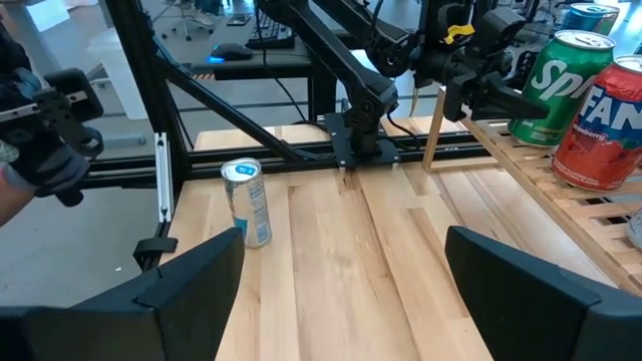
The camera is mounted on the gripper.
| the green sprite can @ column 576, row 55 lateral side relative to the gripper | right |
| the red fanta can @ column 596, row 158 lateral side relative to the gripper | right |
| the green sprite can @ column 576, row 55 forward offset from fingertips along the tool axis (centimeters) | 26 |
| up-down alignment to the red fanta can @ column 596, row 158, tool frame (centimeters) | 3 down |
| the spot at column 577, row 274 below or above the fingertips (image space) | below |
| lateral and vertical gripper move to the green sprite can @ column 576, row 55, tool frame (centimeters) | 25 right, then 6 up |
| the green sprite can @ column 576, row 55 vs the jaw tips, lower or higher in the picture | higher |
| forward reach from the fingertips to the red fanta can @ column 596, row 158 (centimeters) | 21 |
